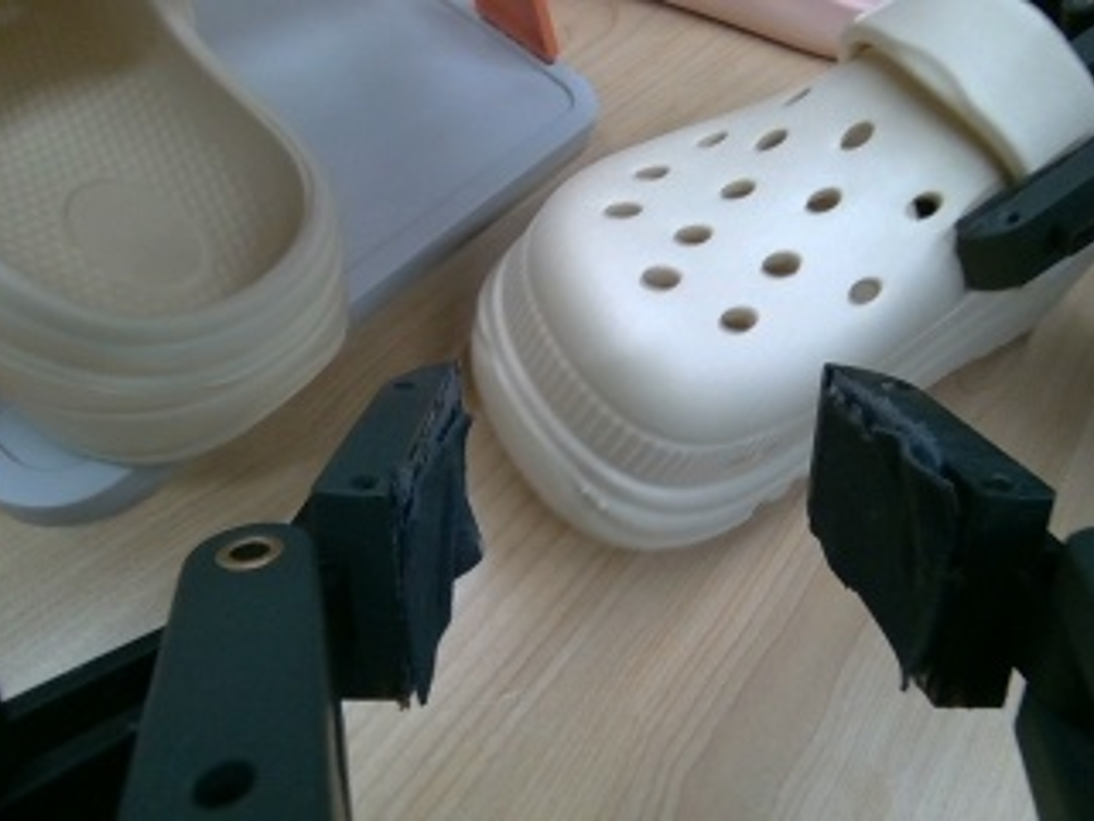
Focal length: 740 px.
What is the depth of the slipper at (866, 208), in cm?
17.2
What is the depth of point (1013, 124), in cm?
17.1
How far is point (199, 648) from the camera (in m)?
0.06
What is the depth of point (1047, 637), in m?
0.07
